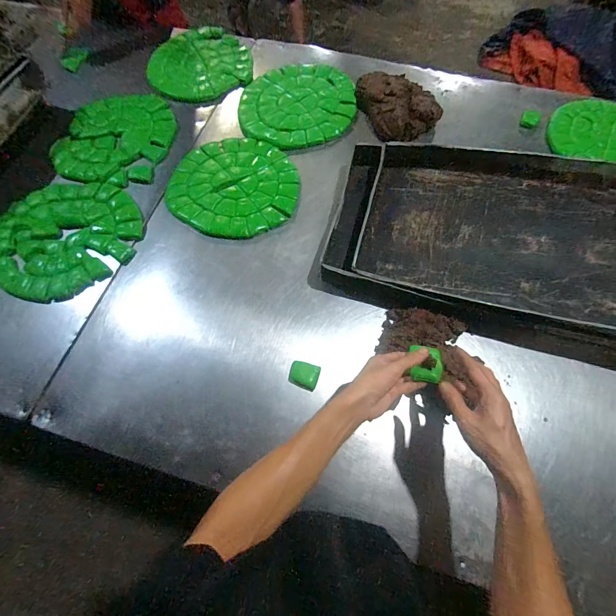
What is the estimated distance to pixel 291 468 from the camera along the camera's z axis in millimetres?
400

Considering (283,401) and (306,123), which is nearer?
(283,401)

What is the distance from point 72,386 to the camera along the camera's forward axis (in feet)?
2.02

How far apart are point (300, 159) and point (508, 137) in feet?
1.84

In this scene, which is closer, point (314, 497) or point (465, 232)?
point (314, 497)

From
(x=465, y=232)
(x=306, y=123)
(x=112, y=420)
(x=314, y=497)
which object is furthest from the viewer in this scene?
(x=306, y=123)

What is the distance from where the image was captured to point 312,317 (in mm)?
662

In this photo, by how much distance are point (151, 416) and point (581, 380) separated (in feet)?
2.62

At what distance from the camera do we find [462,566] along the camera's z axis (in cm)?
49.1

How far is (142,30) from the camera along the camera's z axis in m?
1.18

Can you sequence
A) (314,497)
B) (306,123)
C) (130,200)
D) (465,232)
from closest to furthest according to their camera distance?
1. (314,497)
2. (465,232)
3. (130,200)
4. (306,123)

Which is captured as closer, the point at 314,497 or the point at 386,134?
the point at 314,497

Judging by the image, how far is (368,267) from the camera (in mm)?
688

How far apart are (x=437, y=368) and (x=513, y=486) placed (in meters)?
0.17

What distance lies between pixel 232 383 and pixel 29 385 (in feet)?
1.31

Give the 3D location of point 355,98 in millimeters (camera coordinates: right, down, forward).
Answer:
(133, -584, 894)

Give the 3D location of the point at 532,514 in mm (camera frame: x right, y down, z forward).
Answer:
(243, 223, 347)

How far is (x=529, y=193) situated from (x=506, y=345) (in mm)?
362

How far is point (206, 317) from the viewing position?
657 mm

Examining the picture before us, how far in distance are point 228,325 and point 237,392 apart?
0.439 feet

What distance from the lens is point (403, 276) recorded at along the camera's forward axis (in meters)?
0.68

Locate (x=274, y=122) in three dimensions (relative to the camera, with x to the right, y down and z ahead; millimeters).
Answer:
(-93, -510, 881)

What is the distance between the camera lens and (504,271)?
66.6 centimetres
